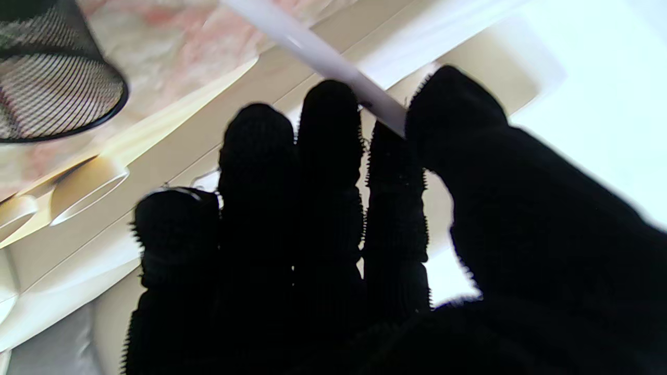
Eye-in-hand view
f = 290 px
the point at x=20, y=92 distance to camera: 0.165 m
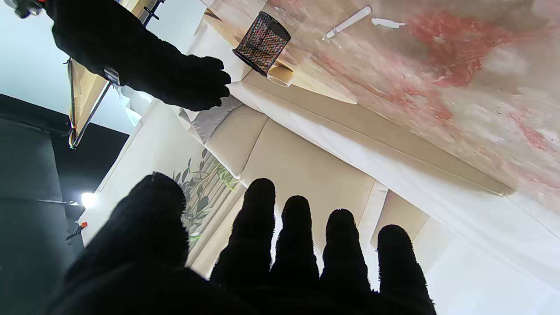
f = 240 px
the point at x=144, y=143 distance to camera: 0.912 m
